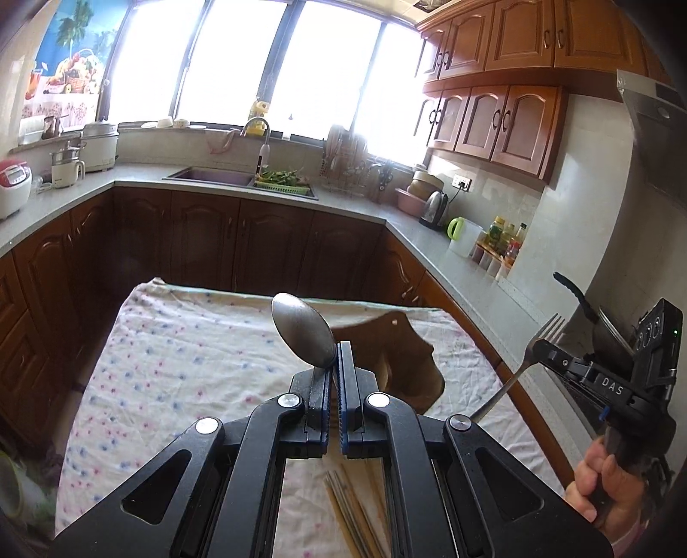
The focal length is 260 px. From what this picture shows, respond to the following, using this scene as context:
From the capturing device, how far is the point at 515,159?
779 millimetres

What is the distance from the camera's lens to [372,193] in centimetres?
160.7

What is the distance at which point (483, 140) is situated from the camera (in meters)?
0.96

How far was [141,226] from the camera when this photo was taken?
107.5cm

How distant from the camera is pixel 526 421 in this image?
407mm

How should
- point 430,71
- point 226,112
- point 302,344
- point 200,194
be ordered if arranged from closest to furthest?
point 302,344 → point 200,194 → point 430,71 → point 226,112

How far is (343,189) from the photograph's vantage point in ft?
5.22

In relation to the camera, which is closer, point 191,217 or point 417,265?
point 417,265

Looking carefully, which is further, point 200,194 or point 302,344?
point 200,194

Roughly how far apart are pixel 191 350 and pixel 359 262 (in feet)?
3.64

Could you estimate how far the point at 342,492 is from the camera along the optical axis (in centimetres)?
25.0

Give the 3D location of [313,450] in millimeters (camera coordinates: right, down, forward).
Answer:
(-5, 49, 66)

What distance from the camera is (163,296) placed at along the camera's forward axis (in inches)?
18.04

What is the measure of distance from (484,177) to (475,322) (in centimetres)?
111.3

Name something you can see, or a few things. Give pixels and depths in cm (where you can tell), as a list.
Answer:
- holder (408, 365): 32.5 cm
- chopsticks (352, 511)
- spoon (304, 329)

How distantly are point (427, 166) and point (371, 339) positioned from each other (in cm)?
199.5

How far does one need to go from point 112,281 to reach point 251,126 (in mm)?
1264

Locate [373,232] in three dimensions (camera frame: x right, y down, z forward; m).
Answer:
(0.217, -0.250, 1.318)
